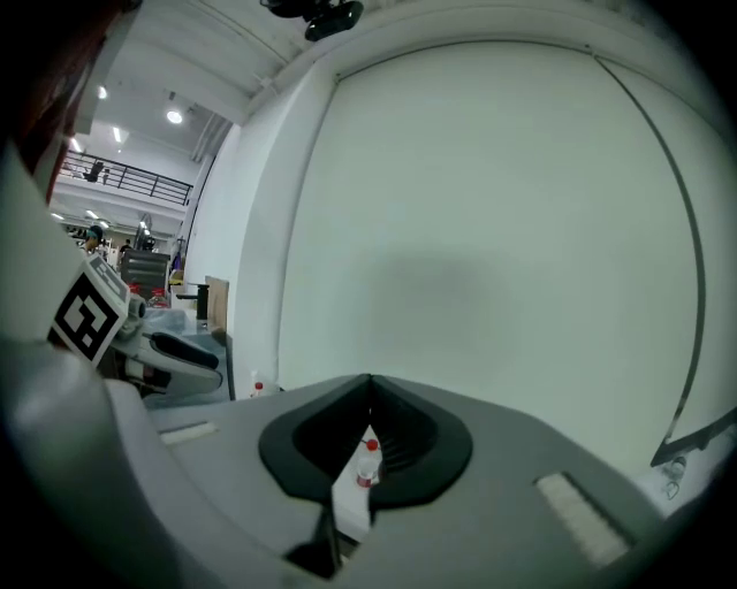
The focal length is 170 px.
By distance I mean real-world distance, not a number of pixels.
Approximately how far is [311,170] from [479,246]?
2.759 feet

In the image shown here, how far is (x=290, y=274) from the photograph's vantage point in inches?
29.42

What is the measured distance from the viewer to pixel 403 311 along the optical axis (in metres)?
0.485

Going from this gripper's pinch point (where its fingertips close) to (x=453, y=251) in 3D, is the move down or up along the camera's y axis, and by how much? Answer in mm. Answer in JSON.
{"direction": "up", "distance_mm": 160}

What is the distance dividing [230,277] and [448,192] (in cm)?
89.0

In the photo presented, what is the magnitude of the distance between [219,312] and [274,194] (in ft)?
2.030

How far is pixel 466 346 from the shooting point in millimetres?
397

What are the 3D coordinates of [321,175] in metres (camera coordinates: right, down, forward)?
(-0.230, -0.542, 0.706)

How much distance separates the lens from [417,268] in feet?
1.555

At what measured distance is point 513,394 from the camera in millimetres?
325

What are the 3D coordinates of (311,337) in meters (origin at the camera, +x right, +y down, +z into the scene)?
(-0.236, 0.182, 0.655)

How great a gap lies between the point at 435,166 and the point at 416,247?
0.280 m

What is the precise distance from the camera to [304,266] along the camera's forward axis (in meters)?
0.703

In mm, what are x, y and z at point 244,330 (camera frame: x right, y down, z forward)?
(-541, 168, 639)

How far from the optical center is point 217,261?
792 millimetres

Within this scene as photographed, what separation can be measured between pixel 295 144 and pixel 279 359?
43.28 inches

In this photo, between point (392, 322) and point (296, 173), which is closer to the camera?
point (392, 322)

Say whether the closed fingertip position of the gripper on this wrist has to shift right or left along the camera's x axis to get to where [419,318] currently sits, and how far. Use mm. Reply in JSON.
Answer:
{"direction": "right", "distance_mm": 139}

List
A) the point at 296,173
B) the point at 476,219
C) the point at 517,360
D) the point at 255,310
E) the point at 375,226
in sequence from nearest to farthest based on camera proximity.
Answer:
the point at 517,360 < the point at 476,219 < the point at 375,226 < the point at 255,310 < the point at 296,173

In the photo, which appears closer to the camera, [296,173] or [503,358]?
[503,358]

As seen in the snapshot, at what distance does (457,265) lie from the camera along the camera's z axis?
1.385ft

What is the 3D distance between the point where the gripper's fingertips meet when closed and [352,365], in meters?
0.491

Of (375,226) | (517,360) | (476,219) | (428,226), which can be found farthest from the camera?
(375,226)

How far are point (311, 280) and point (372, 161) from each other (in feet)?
1.716

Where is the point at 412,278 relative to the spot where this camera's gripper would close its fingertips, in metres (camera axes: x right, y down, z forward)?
(0.123, -0.088, 0.372)

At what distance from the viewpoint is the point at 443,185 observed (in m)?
0.446

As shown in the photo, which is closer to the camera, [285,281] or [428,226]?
[428,226]
